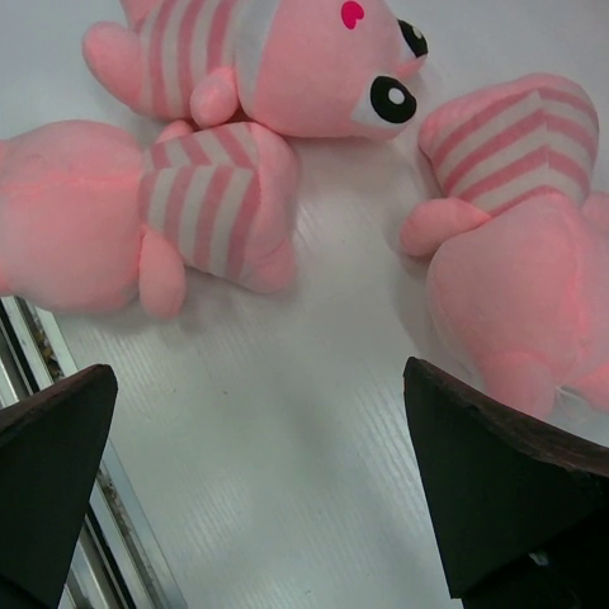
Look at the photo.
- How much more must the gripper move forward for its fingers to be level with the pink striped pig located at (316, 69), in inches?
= 7.2
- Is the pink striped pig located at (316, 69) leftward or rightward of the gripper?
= right
